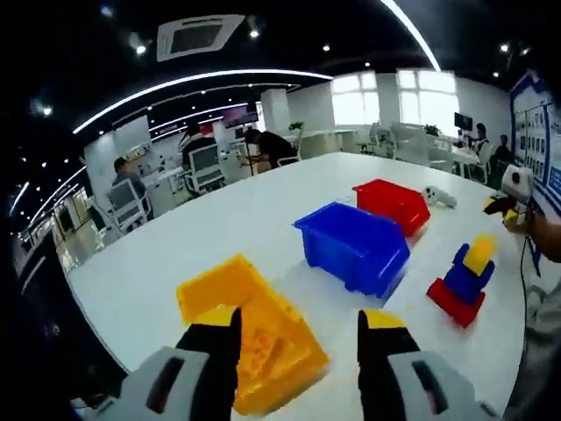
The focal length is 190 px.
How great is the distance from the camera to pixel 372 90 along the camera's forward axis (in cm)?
346.2

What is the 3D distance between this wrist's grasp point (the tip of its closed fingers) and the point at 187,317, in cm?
13.9

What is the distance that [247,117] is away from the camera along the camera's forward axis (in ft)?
8.79

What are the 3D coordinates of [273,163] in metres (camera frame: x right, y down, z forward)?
(-0.276, -0.871, 2.438)

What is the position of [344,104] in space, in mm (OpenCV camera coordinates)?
(1423, -3406, 4212)

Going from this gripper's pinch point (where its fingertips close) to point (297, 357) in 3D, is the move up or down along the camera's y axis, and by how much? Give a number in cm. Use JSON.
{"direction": "down", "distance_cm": 11.0}

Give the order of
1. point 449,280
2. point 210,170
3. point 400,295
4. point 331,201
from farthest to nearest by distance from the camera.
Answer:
point 210,170 → point 331,201 → point 400,295 → point 449,280

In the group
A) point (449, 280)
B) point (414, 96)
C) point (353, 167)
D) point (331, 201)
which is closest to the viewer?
point (449, 280)

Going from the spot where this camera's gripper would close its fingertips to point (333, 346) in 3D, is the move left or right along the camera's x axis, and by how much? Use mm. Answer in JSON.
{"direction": "right", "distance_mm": 53}

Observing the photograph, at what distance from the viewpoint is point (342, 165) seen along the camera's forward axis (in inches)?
37.30

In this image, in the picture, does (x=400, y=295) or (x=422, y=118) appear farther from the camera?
(x=422, y=118)

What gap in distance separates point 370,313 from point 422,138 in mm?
1735

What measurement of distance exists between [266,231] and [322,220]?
0.17m

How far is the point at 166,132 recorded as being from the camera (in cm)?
398.6

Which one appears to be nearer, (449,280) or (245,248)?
(449,280)

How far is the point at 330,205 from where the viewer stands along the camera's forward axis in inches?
14.10

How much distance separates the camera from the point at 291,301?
0.27m

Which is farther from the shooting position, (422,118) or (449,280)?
(422,118)

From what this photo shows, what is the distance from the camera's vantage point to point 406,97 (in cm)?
296.4

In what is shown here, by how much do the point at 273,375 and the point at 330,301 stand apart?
0.15m

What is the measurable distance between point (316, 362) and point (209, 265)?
1.010 feet

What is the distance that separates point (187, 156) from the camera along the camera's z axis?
2014 millimetres

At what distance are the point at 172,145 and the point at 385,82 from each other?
6.00m

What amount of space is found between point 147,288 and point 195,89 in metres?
4.96

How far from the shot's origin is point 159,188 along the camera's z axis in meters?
2.21

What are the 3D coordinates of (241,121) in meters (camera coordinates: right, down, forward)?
(-0.899, -1.804, 2.710)

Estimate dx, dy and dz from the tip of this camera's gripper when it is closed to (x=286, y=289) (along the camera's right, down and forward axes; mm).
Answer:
(-10, 54, 170)
